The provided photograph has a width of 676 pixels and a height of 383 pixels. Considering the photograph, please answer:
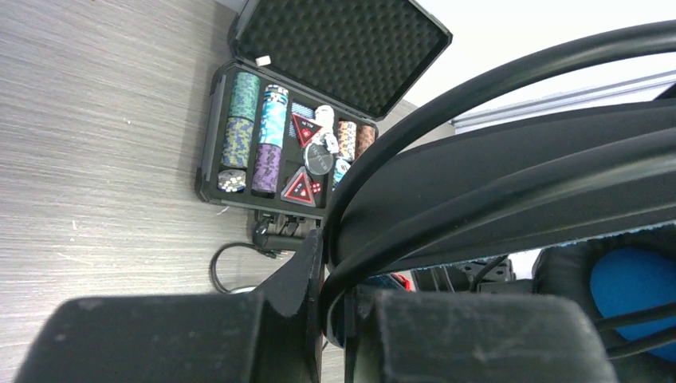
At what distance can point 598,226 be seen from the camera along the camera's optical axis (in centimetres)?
7.0

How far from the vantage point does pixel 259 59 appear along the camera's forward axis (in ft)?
1.687

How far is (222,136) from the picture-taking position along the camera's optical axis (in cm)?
49.0

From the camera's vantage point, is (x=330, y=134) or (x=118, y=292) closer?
(x=118, y=292)

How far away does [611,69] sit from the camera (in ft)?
2.378

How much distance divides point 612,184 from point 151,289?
0.517m

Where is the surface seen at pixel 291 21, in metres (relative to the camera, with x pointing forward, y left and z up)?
(0.509, 0.069, 0.256)

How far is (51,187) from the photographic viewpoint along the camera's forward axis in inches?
15.66

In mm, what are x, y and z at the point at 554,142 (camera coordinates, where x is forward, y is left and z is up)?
(82, -52, 12)

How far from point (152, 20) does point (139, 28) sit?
24 mm

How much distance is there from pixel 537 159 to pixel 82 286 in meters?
0.501

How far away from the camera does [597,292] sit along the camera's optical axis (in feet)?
1.014

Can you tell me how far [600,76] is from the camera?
2.471 ft

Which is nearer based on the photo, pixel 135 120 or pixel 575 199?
pixel 575 199

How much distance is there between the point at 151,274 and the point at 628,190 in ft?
1.687

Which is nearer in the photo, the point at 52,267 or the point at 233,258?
the point at 52,267

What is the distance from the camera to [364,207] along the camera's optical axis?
0.105 meters
